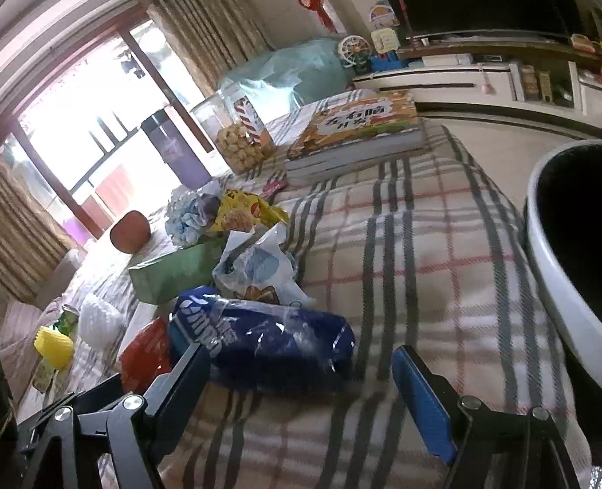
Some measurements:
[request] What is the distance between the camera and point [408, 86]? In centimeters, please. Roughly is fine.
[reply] I'd estimate 141 cm.
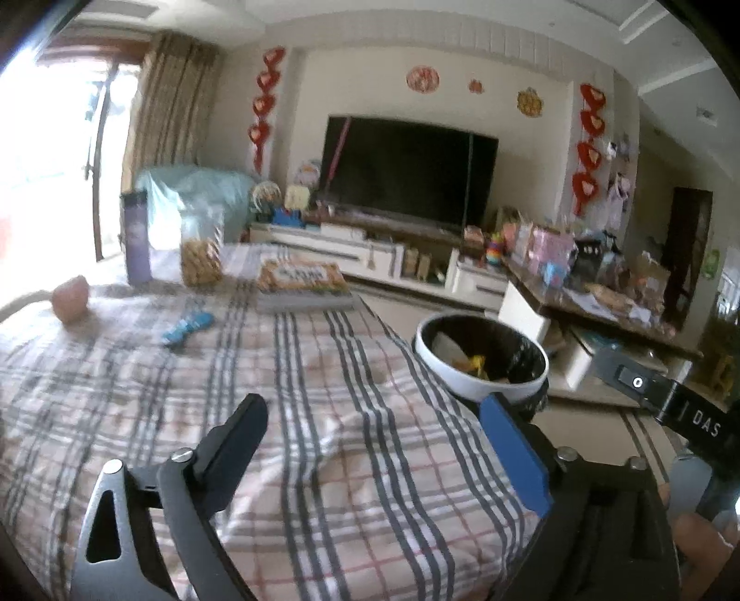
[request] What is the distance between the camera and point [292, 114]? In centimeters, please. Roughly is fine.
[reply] I'd estimate 190 cm.
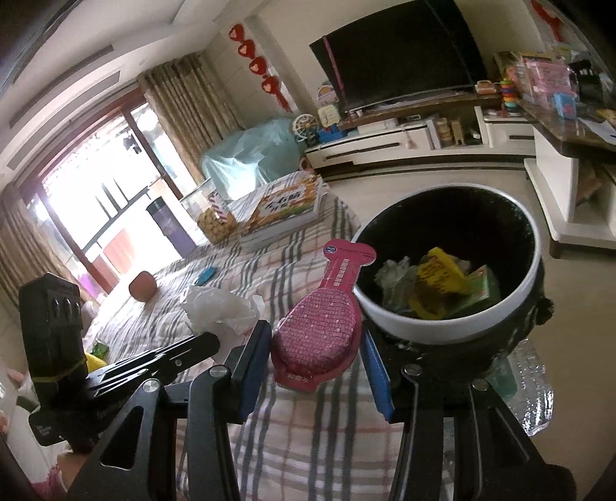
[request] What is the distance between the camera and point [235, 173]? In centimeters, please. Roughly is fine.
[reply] I'd estimate 197 cm.
